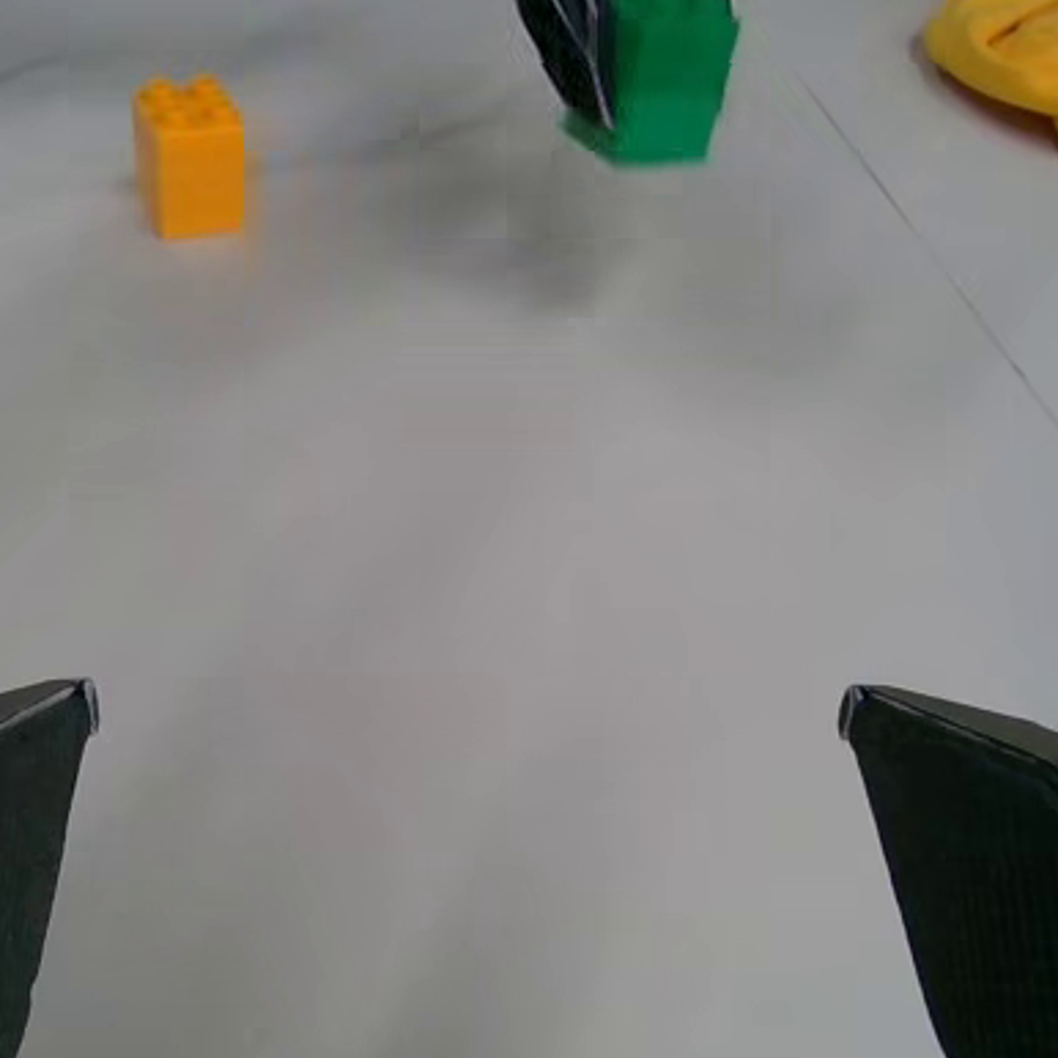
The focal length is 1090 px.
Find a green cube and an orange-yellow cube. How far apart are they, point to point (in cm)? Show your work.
Green cube: at (672, 23), depth ≈ 28.5 cm
Orange-yellow cube: at (190, 146), depth ≈ 34.1 cm
Difference in the image plane ≈ 13.9 cm
Depth difference = 34.1 - 28.5 = 5.6 cm
Total distance = √(difference in the image plane² + depth difference²) = √(13.9² + 5.6²) = 15.0 cm
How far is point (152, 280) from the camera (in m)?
0.348
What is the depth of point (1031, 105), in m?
0.497
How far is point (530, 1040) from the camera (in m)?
0.199
